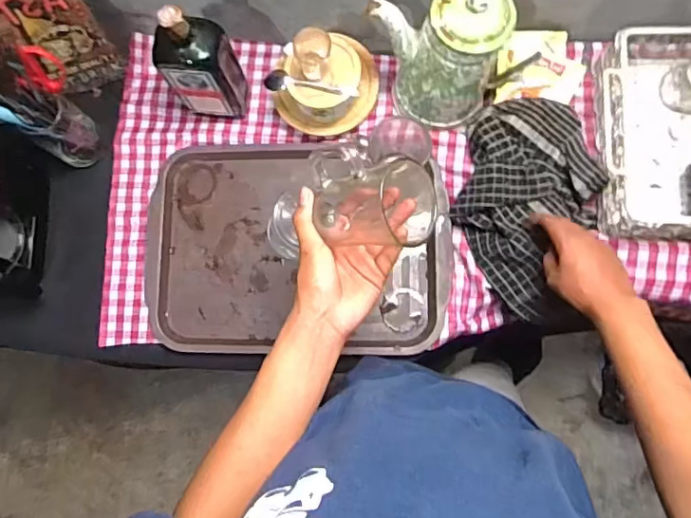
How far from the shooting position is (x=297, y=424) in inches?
18.21

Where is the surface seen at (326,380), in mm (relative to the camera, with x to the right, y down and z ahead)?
(-18, 111, 480)

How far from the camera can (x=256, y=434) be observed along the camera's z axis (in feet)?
1.487

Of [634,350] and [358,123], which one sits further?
[358,123]

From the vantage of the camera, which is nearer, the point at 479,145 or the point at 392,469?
the point at 392,469

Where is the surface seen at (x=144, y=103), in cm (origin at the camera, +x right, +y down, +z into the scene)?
(-31.9, -24.6, 82.4)

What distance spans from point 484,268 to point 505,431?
330 millimetres

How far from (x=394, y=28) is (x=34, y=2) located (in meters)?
0.476

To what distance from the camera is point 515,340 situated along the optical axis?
1.479 meters

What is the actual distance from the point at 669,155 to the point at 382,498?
2.172 ft

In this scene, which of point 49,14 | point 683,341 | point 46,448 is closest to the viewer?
point 49,14

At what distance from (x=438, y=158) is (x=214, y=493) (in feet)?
1.783

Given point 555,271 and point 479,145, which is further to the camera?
point 479,145

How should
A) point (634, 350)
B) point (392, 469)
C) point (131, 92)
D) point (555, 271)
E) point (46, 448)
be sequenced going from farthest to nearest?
1. point (46, 448)
2. point (131, 92)
3. point (555, 271)
4. point (634, 350)
5. point (392, 469)

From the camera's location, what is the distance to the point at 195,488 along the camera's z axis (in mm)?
442

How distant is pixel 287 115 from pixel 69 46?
33.0 cm

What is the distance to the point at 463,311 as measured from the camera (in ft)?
2.492

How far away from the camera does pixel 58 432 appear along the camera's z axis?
1.491 m

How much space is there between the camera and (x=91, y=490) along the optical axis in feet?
4.648

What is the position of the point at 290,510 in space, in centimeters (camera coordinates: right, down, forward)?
(-3.2, 14.8, 31.0)

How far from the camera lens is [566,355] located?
4.790 feet

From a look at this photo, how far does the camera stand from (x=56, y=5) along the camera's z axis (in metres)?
0.695

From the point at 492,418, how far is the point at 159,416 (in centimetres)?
120.5
